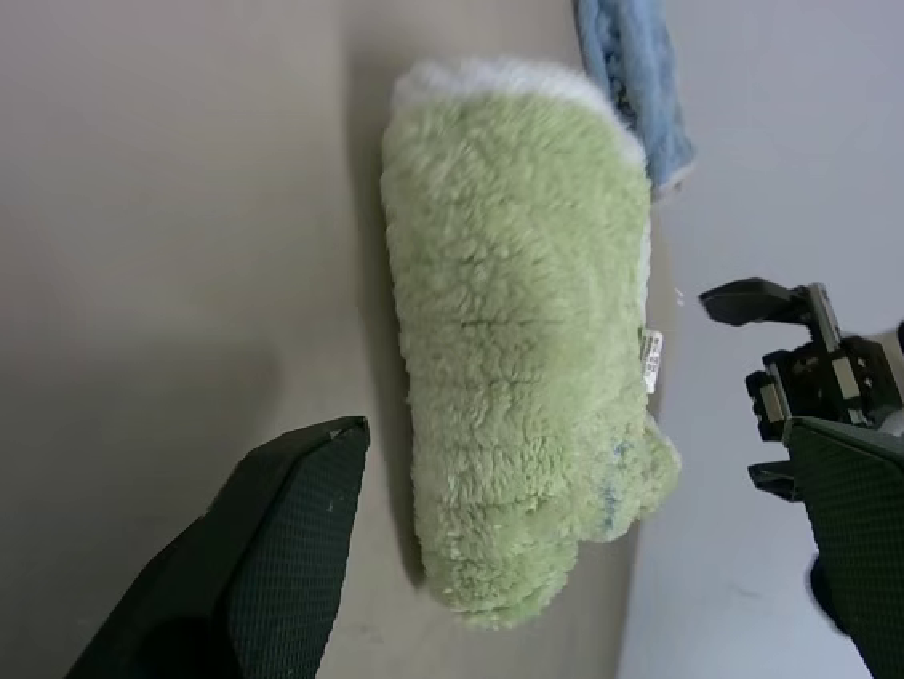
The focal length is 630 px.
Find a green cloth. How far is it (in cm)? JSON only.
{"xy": [517, 204], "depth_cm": 13.3}
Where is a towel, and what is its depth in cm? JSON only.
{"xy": [624, 36], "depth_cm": 41.5}
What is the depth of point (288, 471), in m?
0.073
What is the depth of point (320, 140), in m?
0.139
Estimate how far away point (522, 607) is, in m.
0.156
